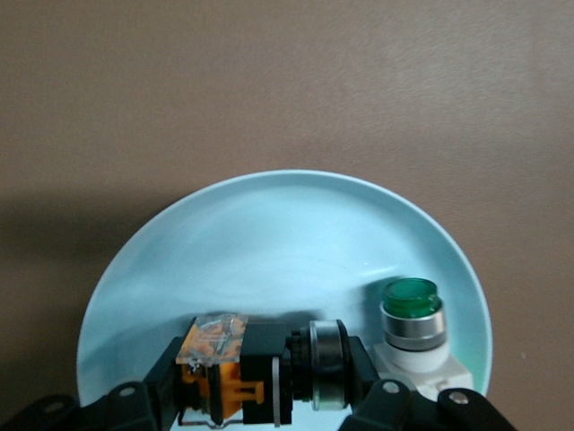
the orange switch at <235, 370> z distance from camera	12.9 cm
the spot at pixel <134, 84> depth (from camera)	14.4 cm
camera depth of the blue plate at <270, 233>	15.7 cm
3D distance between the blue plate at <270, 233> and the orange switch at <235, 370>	5.8 cm
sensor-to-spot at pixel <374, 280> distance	16.6 cm
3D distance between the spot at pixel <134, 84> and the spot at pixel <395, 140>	11.5 cm
